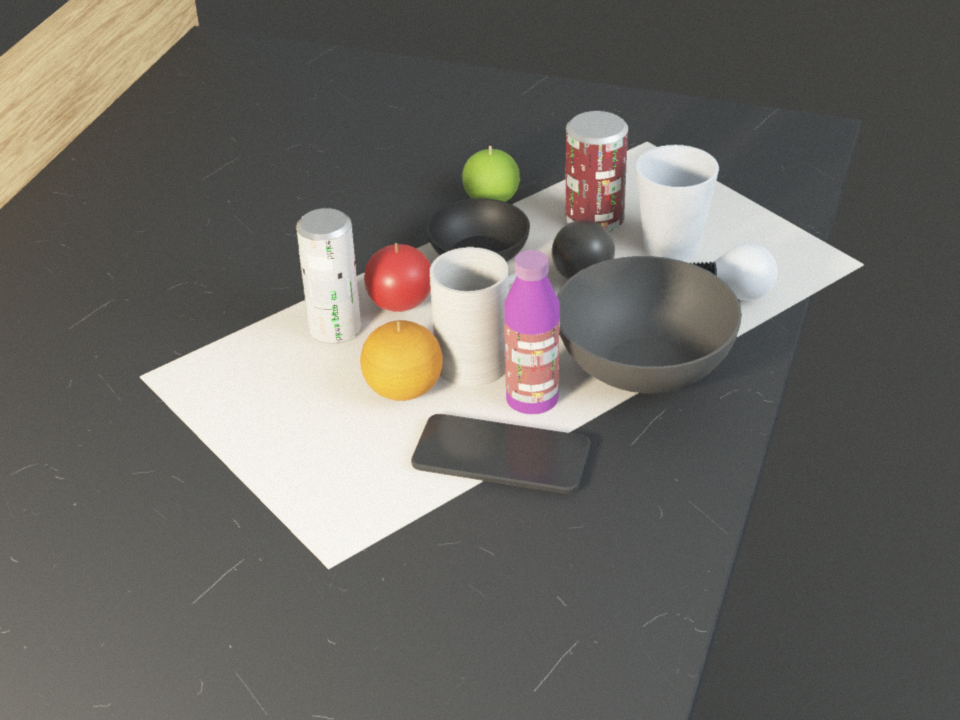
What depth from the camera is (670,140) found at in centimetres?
181.3

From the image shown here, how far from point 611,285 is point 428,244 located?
240 mm

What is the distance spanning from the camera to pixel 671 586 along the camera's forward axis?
125.5 cm

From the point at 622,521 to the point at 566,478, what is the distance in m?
0.067

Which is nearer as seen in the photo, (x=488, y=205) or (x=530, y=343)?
(x=530, y=343)

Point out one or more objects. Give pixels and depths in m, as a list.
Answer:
- can (329,275): 1.461 m
- bulb (745,270): 1.519 m

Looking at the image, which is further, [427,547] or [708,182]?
[708,182]

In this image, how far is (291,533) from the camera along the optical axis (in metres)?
1.315

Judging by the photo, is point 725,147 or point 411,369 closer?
point 411,369

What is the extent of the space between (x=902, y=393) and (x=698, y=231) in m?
1.063

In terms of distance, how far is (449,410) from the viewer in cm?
143.6

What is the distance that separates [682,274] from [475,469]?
313mm

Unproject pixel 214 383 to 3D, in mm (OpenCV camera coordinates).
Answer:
(-261, 23, 1476)

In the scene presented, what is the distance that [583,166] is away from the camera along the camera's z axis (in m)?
1.604

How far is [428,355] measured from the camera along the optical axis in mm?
1411

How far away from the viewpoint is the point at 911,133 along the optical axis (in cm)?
318.0

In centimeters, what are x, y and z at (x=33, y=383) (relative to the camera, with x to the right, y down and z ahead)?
(-44.1, 2.3, 148.5)

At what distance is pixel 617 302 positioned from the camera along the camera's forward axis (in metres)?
1.518
